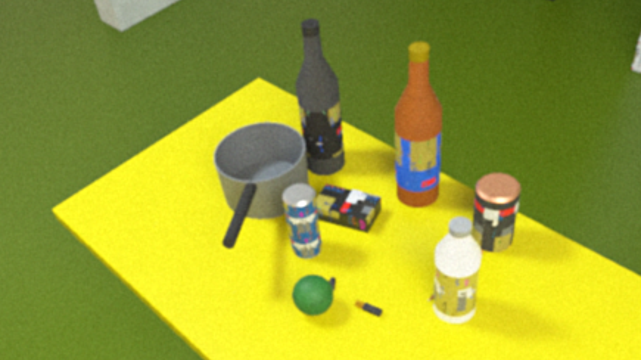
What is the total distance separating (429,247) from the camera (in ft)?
3.92

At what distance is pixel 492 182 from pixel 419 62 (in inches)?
8.58

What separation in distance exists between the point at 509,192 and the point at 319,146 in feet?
1.21

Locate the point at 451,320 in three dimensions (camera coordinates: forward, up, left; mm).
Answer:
(1072, -215, -200)

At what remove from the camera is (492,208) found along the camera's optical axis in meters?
1.10

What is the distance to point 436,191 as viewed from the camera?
4.143 feet

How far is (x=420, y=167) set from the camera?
120.4 cm

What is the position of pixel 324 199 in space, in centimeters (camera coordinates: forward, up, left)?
(125.7, -3.6, -0.8)

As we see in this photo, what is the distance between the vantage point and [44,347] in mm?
1853

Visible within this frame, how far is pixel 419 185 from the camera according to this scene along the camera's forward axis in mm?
1230

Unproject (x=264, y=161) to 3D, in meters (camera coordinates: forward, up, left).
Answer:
(1.401, 0.037, 0.112)

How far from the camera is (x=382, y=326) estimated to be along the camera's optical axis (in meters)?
1.08

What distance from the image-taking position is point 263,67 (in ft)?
9.14

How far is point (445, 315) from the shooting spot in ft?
3.50
